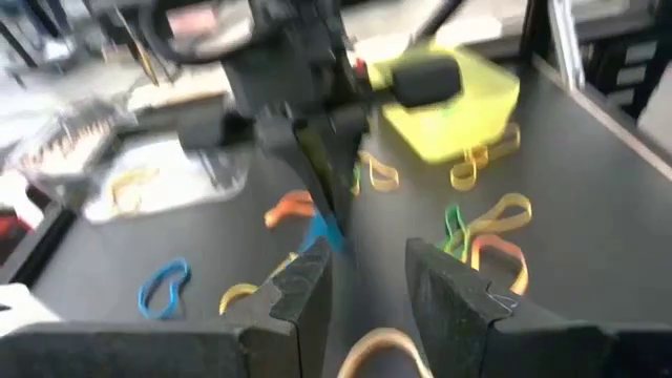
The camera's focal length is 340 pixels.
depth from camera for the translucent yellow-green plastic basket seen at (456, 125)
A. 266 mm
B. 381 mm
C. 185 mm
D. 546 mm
B

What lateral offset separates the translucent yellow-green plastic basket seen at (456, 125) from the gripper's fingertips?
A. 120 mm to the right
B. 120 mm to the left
A

